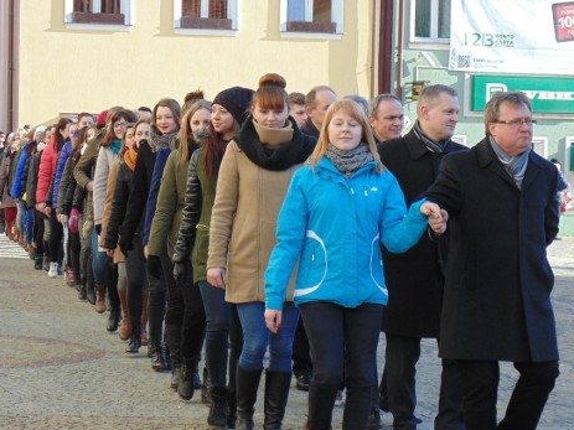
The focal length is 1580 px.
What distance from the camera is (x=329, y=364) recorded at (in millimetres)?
7157

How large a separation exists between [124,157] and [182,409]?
3286 mm

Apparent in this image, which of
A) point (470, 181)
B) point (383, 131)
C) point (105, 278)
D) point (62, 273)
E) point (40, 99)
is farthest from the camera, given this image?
point (40, 99)

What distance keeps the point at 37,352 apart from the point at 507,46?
23.0 metres

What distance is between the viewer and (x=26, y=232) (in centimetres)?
2099

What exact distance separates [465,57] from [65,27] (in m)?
8.25

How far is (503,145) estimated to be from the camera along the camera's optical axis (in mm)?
7256

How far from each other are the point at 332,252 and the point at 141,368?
4.19m

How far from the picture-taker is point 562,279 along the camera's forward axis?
20.8 metres

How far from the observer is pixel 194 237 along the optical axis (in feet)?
29.4

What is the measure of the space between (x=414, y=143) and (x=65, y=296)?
27.2 feet

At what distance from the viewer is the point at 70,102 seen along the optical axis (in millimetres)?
32165

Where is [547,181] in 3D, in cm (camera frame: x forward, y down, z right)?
(733, -15, 120)

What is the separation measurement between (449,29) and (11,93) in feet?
30.0

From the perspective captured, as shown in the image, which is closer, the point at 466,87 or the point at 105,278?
the point at 105,278

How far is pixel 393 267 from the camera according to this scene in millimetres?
8442

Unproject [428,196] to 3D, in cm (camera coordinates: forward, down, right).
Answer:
(722, -8, 64)

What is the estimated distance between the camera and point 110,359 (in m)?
11.5

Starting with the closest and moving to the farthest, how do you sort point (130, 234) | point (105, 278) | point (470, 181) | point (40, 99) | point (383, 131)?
point (470, 181) → point (383, 131) → point (130, 234) → point (105, 278) → point (40, 99)

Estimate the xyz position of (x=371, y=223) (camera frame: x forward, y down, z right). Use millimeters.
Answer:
(7231, 40, 384)

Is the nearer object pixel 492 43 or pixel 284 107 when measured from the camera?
pixel 284 107

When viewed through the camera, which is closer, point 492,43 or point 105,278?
point 105,278

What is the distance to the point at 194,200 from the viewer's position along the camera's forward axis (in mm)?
8957
